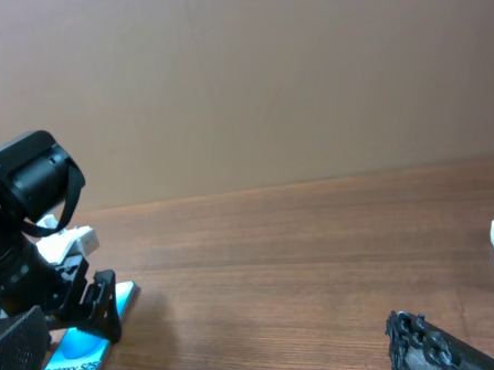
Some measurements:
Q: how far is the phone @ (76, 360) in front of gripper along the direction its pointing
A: Looks like 0.189 metres.
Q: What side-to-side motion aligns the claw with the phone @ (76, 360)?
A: About 0.147 metres to the left, I think.
